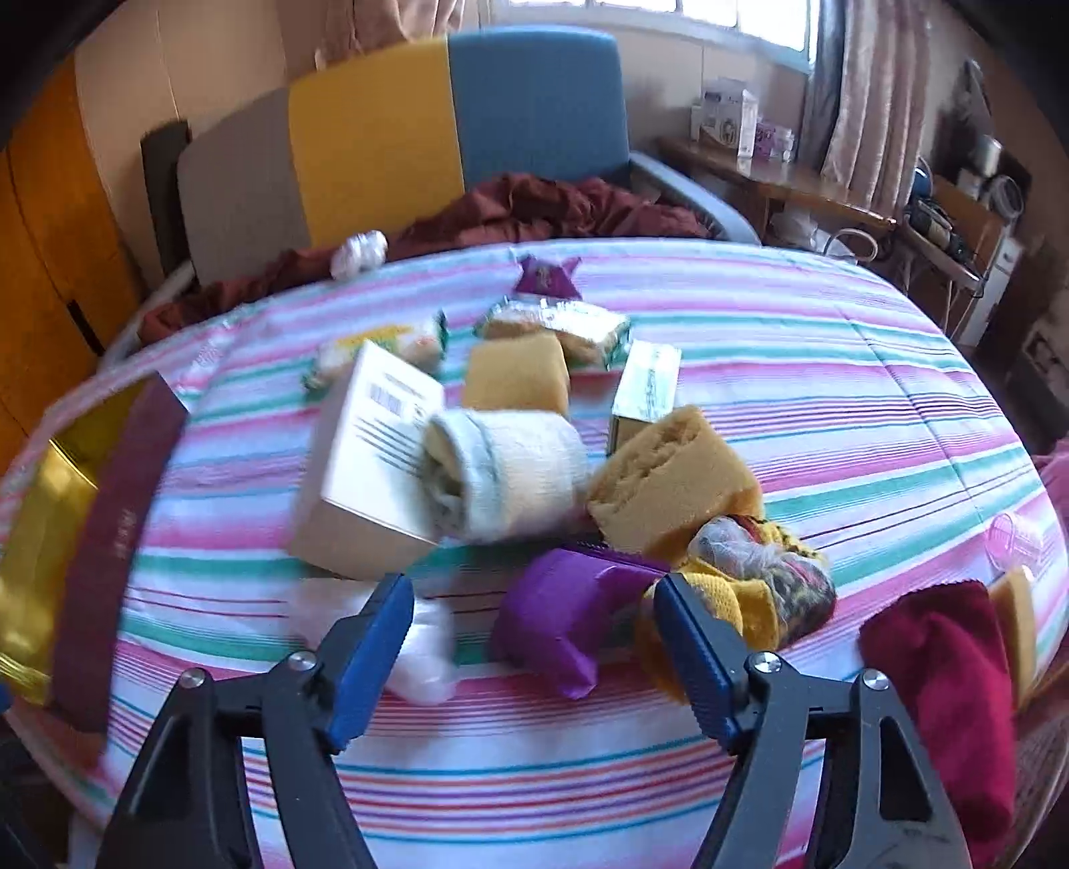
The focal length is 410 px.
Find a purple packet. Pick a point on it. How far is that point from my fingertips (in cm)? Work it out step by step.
Where the fingertips would meet: at (535, 582), depth: about 12.9 cm
Purple packet: at (554, 619), depth: about 13.0 cm
Ahead = object depth - fingertip depth = 13.0 - 12.9 = 0.1 cm
Right of the fingertips: about 0.6 cm
Down from the fingertips: about 1.4 cm
Distance = sqrt(ahead^2 + right^2 + down^2) = sqrt(0.1^2 + 0.6^2 + 1.4^2) = 1.5 cm
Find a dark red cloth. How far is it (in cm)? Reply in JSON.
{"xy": [510, 206], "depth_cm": 49.3}
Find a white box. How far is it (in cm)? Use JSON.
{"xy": [361, 514], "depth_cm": 13.7}
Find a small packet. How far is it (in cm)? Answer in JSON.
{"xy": [417, 342], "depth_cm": 26.7}
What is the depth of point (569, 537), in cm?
18.6
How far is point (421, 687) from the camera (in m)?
0.130
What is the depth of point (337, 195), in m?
0.687
